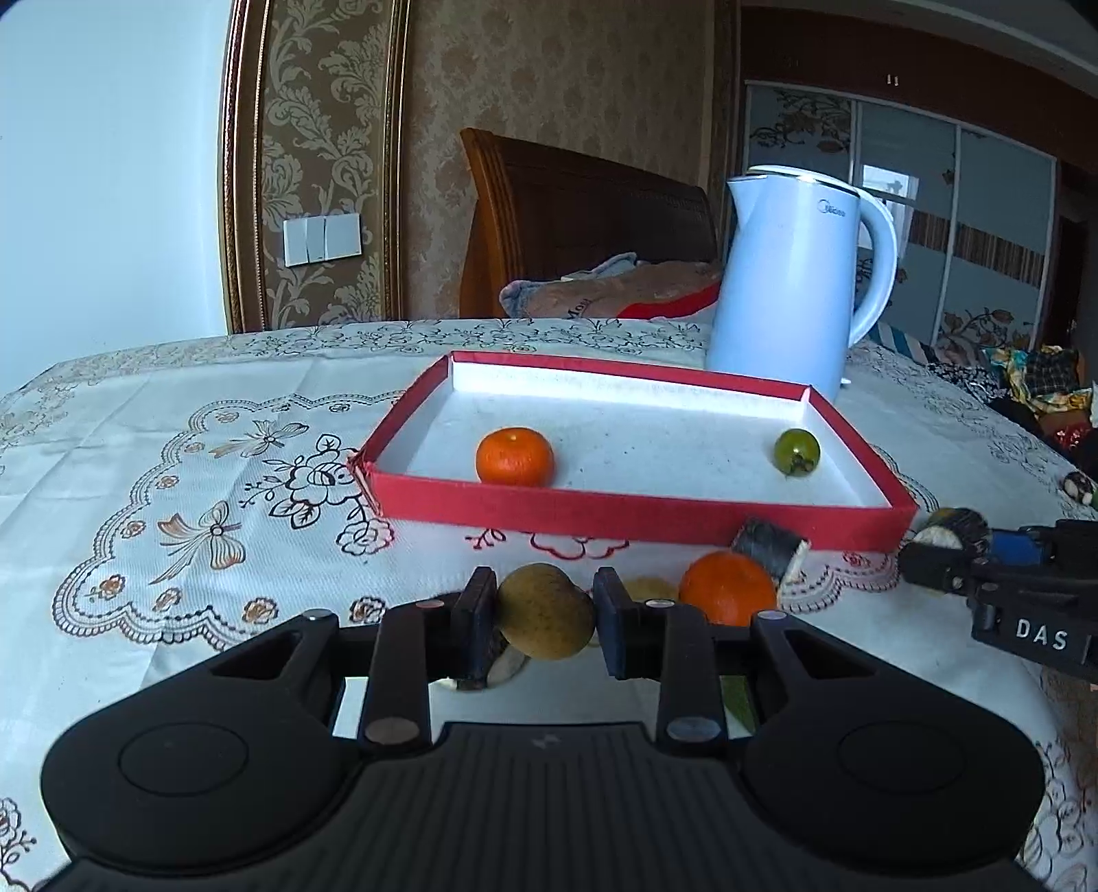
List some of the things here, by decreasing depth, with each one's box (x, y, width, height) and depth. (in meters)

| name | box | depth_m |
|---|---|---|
| wooden bed headboard | [460, 128, 257, 190] | 1.294 |
| white wall switch | [325, 213, 37, 47] | 0.903 |
| white wall switch | [305, 216, 21, 46] | 0.841 |
| white wall switch | [283, 218, 26, 50] | 0.829 |
| light blue electric kettle | [705, 165, 193, 235] | 0.431 |
| green round fruit | [774, 428, 47, 49] | 0.319 |

